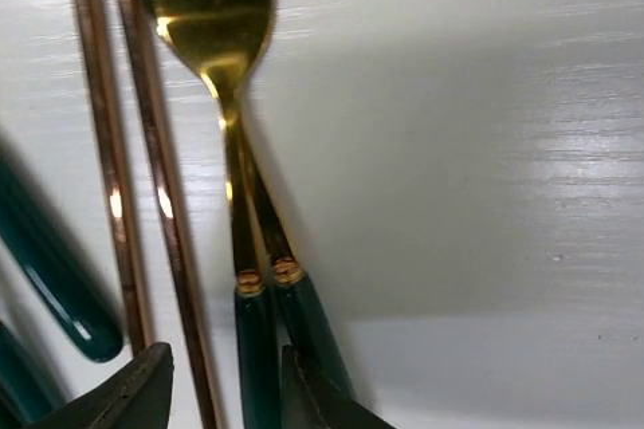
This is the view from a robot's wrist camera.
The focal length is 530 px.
How long is a straight line from the fingertips to the dark teal handle at pixel (255, 319)? about 0.014 meters
